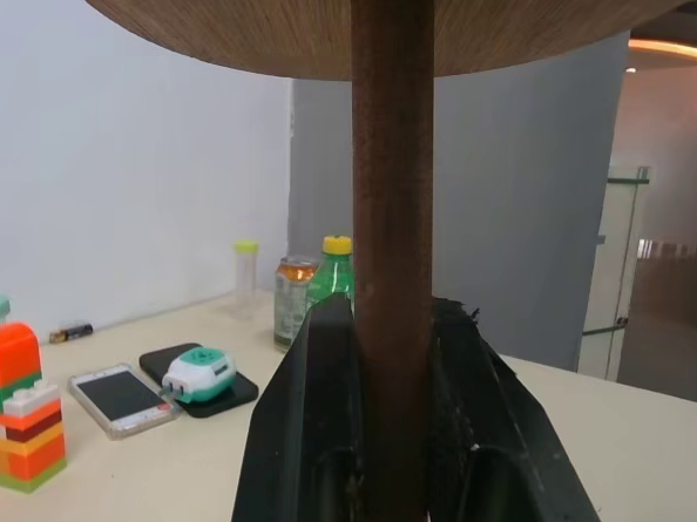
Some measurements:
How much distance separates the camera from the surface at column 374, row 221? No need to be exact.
Around 70 mm.
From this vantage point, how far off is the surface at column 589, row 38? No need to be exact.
About 102 mm.
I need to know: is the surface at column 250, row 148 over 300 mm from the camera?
yep
